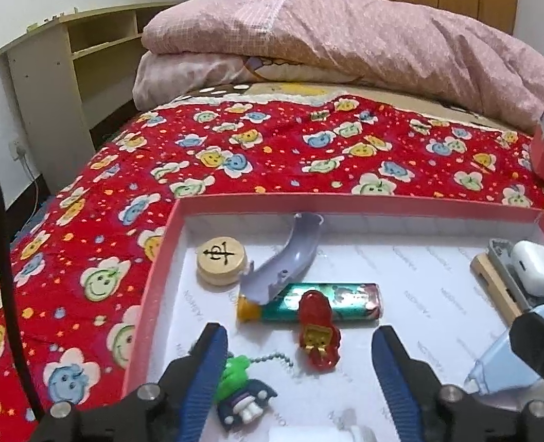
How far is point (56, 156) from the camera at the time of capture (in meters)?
1.103

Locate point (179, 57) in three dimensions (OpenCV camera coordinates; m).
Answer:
(-0.213, -0.371, 0.624)

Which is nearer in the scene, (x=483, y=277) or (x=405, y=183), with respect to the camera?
(x=483, y=277)

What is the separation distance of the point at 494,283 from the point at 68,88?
1.304 metres

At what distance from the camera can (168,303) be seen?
17.0 centimetres

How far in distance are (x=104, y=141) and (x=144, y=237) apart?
5.886 feet

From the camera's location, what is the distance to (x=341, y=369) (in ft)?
0.478

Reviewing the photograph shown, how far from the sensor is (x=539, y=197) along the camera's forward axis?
0.268 meters

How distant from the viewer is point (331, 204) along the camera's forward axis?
0.197m

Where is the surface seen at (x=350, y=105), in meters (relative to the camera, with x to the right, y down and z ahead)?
(0.107, -0.164, 0.414)

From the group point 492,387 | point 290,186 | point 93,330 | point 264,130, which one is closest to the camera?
point 492,387

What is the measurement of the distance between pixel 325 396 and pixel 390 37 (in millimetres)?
669

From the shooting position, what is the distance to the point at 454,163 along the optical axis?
311 millimetres

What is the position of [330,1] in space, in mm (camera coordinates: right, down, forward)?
(125, -532, 615)

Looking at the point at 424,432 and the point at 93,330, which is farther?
the point at 93,330

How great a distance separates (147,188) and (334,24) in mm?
552

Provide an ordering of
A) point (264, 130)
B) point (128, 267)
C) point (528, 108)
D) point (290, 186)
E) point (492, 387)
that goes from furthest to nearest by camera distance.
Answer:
point (528, 108)
point (264, 130)
point (290, 186)
point (128, 267)
point (492, 387)

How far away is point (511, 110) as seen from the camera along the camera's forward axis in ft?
1.617

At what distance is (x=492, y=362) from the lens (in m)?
0.123

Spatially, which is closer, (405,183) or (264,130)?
(405,183)

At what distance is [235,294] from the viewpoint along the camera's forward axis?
0.180 m

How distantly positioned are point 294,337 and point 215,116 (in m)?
0.344

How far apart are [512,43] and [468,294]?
2.468 feet
